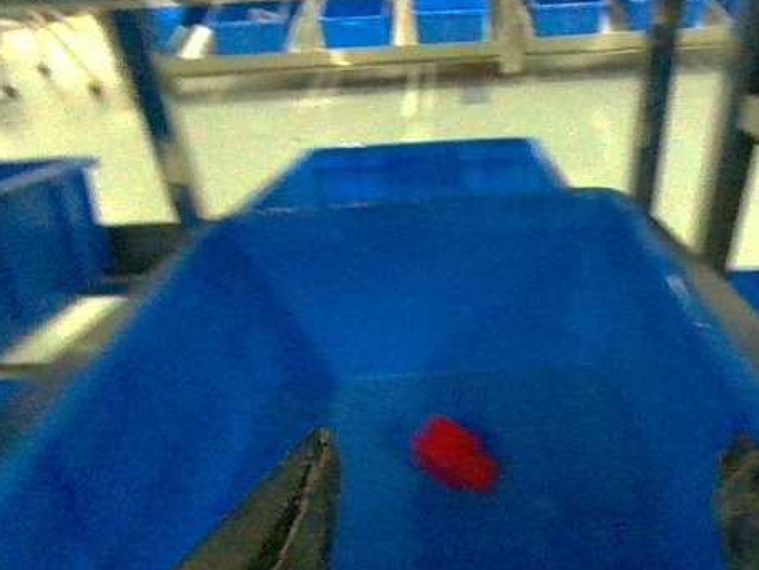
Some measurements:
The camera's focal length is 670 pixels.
<question>At what distance from the camera does the red block @ column 444, row 449 appear? No need to be exact. Use a full sentence.</question>
<answer>The camera sees the red block @ column 444, row 449 at a depth of 476 mm.</answer>
<question>How big is the red block @ column 444, row 449 along its longest side? No need to be exact. Use a full sentence.</question>
<answer>Taking its longest dimension, the red block @ column 444, row 449 measures about 64 mm.</answer>
<question>Confirm or deny: the red block @ column 444, row 449 is wider than 30 mm. Answer yes or no.</question>
<answer>yes</answer>
